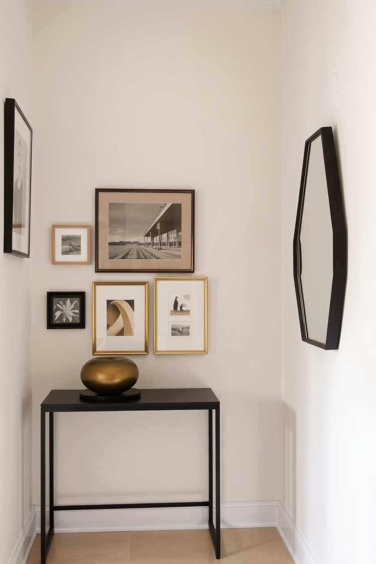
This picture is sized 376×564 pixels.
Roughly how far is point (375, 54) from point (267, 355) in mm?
1670

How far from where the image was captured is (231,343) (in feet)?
9.71

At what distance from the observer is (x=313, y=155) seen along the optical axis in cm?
229

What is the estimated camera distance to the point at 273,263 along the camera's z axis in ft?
9.77

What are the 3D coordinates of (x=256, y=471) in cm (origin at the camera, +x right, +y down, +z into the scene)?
(38, 104, 296)

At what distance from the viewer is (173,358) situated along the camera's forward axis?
294cm

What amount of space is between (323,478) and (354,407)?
51 centimetres

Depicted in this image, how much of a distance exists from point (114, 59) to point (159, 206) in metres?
0.81

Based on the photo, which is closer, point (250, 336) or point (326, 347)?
point (326, 347)

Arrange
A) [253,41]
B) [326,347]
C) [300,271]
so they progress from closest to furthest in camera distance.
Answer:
[326,347] < [300,271] < [253,41]

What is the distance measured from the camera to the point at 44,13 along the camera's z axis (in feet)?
9.55

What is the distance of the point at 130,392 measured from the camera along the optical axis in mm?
2683

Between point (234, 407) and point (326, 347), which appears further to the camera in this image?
point (234, 407)

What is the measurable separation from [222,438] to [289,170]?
1477 mm

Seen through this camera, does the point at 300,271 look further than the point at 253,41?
No

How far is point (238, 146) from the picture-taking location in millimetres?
2977

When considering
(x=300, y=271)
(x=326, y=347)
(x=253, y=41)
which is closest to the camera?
(x=326, y=347)

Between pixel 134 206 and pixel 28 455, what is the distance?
1.41m

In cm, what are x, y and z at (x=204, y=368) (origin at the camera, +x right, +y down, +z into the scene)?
(9, 47, 295)

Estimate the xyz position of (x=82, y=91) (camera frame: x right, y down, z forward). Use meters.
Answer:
(-0.55, -1.00, 2.93)

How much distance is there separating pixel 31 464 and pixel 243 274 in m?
1.52

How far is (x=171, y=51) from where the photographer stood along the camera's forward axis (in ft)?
9.71

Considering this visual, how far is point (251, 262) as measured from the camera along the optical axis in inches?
117
